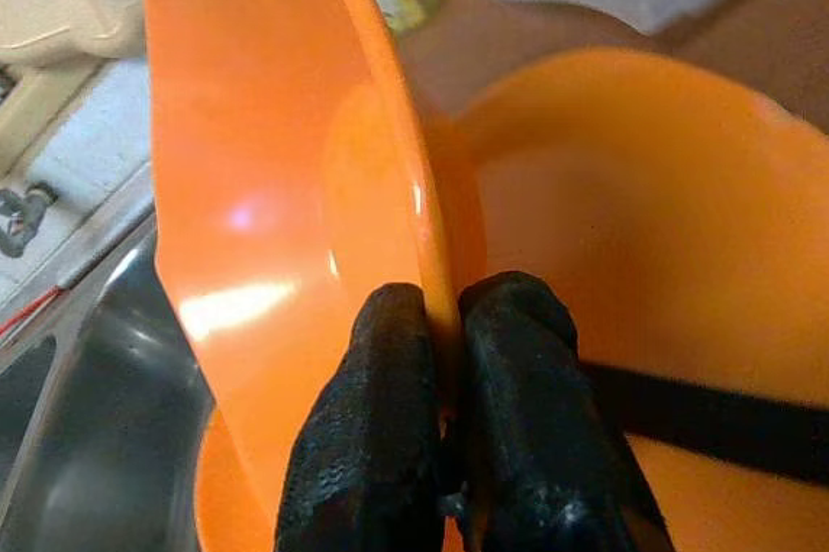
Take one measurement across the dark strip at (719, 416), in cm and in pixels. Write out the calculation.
Physical size ≈ 1.6 cm
Edges: (712, 458), (725, 389)
Size in pixels = √((725 − 712)² + (458 − 389)²) = 70 px
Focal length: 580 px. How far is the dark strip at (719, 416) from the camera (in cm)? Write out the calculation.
Depth = focal length × physical size ÷ size in pixels = 580 × 1.6 ÷ 70 = 13.3 cm
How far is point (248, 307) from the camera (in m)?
0.238
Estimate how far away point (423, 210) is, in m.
0.078
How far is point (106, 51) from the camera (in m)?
0.513
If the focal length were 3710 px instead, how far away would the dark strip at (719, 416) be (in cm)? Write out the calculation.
Depth = focal length × physical size ÷ size in pixels = 3710 × 1.6 ÷ 70 = 84.8 cm
